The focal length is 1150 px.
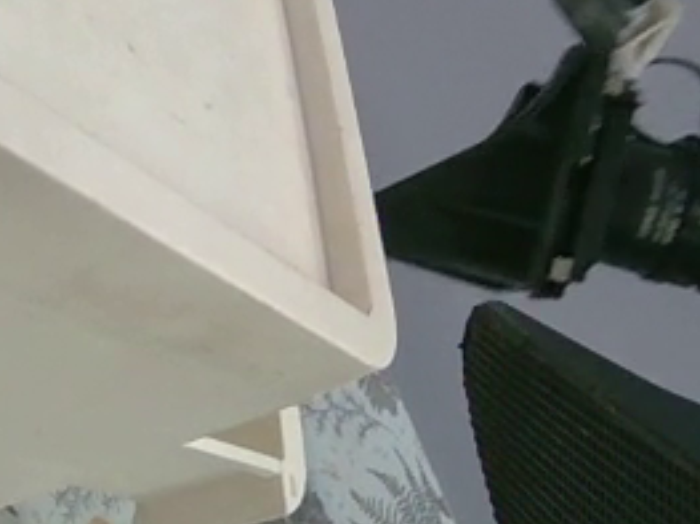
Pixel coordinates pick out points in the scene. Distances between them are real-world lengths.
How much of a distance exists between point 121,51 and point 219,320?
0.073m

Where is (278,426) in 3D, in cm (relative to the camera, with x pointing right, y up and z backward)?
(-2.9, -6.1, -43.6)

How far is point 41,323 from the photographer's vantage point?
0.245 m

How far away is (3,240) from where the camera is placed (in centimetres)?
21.2

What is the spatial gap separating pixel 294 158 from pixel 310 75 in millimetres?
34

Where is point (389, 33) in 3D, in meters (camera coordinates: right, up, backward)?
(0.027, 0.175, -0.879)

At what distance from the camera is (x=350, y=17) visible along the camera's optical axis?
89.0 centimetres

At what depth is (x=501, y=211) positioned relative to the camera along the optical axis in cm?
49.0

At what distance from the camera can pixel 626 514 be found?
10.5 cm

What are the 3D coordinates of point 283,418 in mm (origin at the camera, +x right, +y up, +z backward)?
(-27, -59, -440)

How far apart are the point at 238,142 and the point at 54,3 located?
68 mm

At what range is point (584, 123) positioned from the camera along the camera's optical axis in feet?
1.575

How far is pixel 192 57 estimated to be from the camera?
30.4 centimetres

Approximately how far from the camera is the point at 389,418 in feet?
2.683

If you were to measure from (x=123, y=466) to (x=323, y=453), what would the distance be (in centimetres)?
40.1

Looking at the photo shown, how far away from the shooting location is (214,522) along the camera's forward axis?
423mm

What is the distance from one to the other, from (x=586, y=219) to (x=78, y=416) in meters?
0.257

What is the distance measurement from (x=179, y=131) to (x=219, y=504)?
0.180 meters
